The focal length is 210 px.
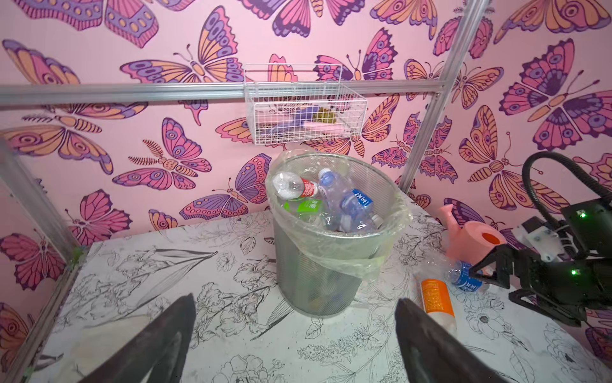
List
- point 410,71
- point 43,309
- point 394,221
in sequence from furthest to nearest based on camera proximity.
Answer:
1. point 410,71
2. point 43,309
3. point 394,221

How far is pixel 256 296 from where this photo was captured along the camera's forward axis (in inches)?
21.00

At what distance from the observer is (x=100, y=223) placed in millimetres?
623

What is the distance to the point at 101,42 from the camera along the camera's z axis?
430 millimetres

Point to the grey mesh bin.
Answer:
[317,281]

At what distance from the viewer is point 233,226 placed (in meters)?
0.711

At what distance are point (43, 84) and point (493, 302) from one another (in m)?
1.139

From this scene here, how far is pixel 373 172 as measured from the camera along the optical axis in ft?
1.601

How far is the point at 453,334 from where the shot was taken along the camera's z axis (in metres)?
0.470

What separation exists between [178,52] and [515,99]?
864mm

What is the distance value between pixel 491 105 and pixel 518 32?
0.553ft

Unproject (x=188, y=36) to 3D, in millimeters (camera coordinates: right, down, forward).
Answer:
(-236, -311, 471)

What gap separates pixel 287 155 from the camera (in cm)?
48.0

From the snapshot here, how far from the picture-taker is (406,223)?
350 mm

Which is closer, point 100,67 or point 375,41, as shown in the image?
point 100,67

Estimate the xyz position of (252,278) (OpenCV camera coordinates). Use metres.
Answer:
(-0.116, 0.225, 0.571)

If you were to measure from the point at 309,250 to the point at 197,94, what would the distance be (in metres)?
0.419

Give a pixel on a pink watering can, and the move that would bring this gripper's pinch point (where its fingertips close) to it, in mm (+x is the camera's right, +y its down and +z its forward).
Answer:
(470,238), offset (471, 77, 480)

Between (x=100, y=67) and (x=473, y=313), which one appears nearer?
(x=100, y=67)

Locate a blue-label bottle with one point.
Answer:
(464, 280)
